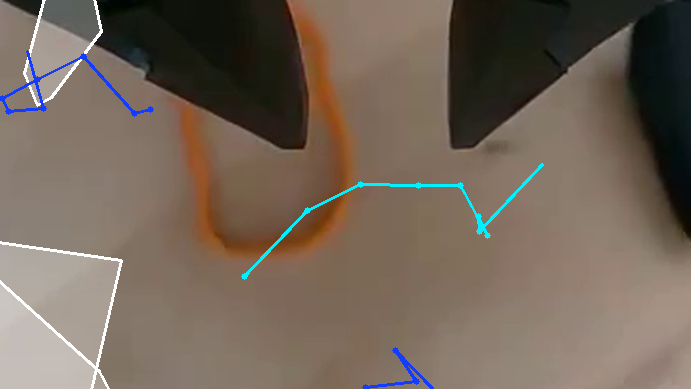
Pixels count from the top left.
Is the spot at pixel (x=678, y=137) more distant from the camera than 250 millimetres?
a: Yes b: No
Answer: b
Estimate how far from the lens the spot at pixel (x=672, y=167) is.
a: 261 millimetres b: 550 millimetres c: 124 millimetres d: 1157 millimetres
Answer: c
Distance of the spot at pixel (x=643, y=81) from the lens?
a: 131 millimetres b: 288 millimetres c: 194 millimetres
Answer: a
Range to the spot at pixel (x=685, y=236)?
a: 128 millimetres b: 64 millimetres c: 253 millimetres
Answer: a
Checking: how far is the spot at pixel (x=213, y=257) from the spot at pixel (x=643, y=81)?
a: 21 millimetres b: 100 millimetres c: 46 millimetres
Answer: b
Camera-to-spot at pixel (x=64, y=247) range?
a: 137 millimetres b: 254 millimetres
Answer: a
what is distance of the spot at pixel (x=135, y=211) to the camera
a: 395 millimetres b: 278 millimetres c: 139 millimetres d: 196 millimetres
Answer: c
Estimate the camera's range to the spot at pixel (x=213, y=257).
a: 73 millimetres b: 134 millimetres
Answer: b
